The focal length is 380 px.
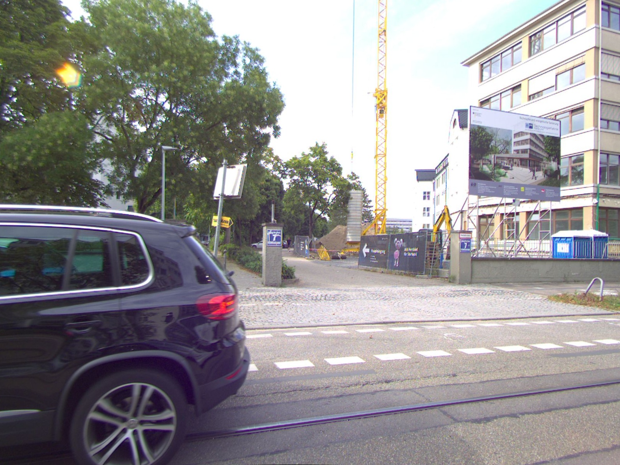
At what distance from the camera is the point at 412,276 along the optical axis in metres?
16.0

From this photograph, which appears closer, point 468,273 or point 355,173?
point 468,273

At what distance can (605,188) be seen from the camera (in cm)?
3094

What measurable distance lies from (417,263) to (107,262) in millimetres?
15987

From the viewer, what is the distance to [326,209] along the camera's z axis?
150ft

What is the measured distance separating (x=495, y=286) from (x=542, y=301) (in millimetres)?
2298

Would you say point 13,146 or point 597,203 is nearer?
point 13,146

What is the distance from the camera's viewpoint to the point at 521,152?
55.1 ft

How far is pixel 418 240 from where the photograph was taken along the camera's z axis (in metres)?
17.3

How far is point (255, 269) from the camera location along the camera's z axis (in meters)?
2.85

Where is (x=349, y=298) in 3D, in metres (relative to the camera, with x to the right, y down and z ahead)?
(1.06, 1.73, 10.39)

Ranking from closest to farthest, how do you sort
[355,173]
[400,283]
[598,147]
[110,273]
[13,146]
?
[110,273], [400,283], [13,146], [598,147], [355,173]

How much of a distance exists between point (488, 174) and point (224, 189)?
12.4m

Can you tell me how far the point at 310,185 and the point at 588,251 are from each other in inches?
999

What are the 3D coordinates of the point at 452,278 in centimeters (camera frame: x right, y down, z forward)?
(543, 170, 1479)

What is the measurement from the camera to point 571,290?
1234 cm

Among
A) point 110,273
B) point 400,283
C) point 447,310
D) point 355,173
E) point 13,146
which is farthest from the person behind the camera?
point 355,173

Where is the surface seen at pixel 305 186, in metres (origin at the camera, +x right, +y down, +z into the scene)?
(-0.49, -4.85, 41.94)

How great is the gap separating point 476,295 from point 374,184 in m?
29.1

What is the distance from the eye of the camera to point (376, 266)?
68.3 ft

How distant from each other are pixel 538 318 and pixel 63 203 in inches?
717

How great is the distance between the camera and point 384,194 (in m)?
40.6

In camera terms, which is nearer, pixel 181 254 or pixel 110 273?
pixel 110 273
